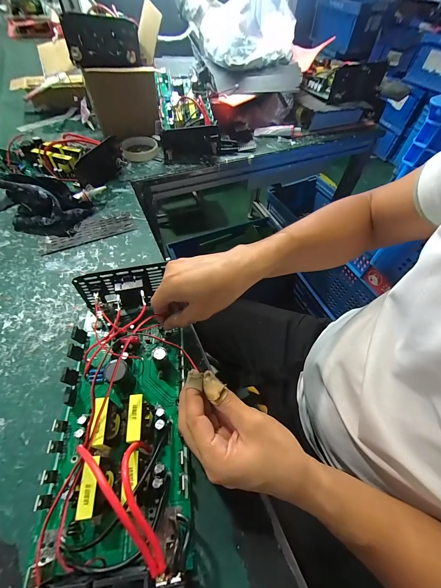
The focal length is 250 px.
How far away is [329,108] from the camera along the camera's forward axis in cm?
65.8

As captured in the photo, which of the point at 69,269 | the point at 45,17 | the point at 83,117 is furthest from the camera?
the point at 45,17

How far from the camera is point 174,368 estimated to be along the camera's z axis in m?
0.30

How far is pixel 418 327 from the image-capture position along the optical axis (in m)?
0.23

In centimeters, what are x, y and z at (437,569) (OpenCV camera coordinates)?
(18.5, 23.5, 20.9)

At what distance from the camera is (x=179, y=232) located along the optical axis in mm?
1558

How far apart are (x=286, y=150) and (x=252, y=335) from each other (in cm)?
47.4

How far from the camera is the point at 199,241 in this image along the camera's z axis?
111.6cm

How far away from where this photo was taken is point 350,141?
27.24 inches

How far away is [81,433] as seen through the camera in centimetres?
23.5

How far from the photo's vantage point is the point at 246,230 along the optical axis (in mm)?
1150

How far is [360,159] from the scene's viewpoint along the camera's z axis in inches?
30.63

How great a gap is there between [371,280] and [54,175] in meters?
0.78

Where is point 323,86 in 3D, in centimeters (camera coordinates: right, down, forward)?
(28.6, -57.5, 68.1)

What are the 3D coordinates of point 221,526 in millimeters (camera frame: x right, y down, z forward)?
(1, 212, 224)

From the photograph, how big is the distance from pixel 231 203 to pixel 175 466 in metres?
1.57

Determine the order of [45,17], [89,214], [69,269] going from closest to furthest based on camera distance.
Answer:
1. [69,269]
2. [89,214]
3. [45,17]

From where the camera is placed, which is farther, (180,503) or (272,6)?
(272,6)

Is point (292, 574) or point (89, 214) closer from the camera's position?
point (292, 574)

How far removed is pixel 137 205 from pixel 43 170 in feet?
0.65

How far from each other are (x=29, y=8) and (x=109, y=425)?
5.610ft

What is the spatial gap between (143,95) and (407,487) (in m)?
0.76

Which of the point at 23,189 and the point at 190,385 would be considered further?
the point at 23,189
